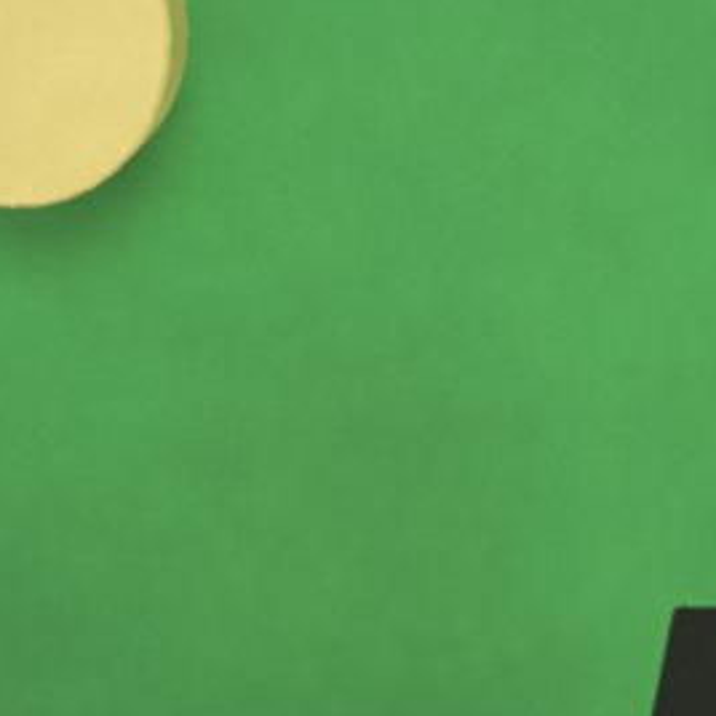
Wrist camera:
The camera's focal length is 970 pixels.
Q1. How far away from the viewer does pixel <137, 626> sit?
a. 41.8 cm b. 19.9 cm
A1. b

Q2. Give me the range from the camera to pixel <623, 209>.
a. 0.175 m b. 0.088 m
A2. a

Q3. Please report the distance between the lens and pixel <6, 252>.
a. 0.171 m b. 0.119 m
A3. a

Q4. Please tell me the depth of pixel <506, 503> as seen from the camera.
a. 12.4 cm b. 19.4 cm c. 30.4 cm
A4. b

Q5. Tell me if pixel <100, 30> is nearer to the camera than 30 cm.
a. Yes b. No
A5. a

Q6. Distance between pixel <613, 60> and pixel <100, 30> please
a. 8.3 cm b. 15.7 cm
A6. a

